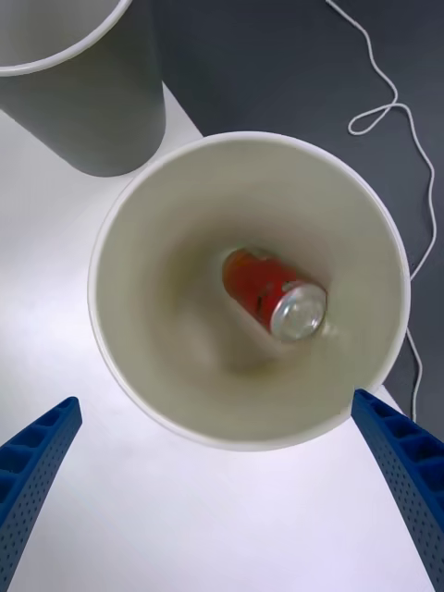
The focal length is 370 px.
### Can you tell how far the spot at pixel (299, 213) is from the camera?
I'd say 30.5 centimeters.

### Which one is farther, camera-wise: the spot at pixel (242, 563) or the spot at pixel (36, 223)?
The spot at pixel (36, 223) is more distant.

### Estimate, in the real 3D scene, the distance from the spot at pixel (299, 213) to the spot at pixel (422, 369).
Around 93.4 centimeters, point to point.

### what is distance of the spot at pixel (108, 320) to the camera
About 24.8 centimeters.

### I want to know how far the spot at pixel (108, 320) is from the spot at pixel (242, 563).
About 35.5 centimeters, straight-line.

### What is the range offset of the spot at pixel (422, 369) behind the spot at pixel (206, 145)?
Estimated 79.9 centimeters.

